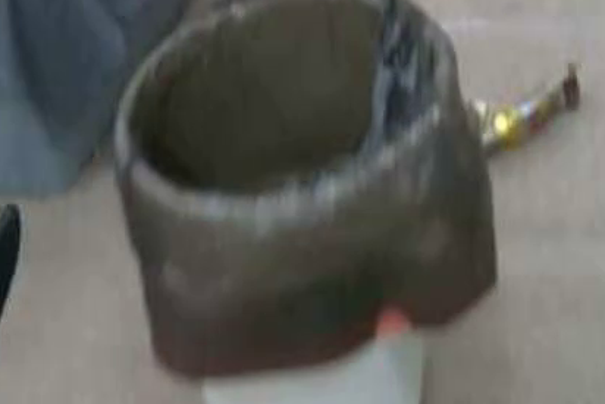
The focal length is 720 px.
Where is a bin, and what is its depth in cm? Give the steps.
Position in the image: (309, 269)
Opposite edges: (141, 273), (489, 198)
Size in pixels = √((489 - 141)² + (273 - 198)²) = 356 px
Actual size ≈ 25.1 cm
Depth = focal length · actual size / size in pixels = 720 · 25.1 / 356 = 50.8 cm
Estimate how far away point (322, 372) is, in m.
0.540
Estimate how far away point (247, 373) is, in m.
0.523
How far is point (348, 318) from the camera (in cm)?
51.0
